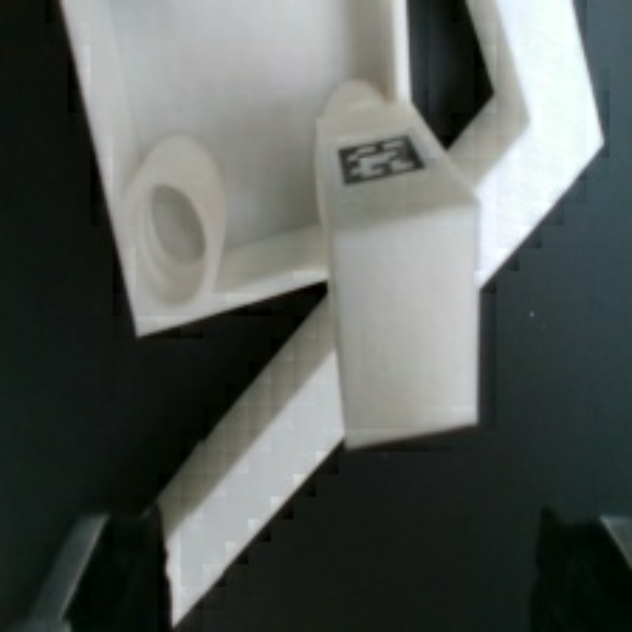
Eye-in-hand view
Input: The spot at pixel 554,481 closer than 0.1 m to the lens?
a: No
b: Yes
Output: a: No
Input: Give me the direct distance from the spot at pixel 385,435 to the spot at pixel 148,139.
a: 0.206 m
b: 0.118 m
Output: b: 0.118 m
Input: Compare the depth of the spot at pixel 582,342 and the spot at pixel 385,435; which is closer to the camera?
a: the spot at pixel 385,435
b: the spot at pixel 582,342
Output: a: the spot at pixel 385,435
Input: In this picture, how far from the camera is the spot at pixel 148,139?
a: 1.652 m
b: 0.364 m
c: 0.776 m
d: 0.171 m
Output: d: 0.171 m
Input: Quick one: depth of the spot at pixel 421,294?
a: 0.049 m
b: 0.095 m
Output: b: 0.095 m
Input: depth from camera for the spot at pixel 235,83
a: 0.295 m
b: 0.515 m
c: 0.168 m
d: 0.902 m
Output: c: 0.168 m
